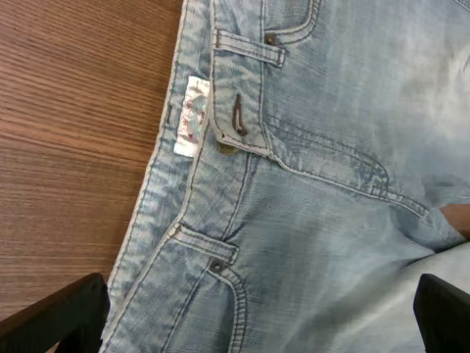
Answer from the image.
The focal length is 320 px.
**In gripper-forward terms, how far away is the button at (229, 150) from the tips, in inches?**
5.6 in.

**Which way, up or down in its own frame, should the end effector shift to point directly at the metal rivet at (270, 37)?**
Up.

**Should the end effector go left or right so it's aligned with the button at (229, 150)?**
Left.

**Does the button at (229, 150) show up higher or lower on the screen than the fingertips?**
Higher.

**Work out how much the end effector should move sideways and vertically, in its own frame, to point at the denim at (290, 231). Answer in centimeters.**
2.2 cm to the right, 8.4 cm down.

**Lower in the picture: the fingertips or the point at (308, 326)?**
The point at (308, 326).

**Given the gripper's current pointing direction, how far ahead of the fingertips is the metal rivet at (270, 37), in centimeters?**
18.2 cm.

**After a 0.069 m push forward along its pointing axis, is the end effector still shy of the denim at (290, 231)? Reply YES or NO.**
YES.

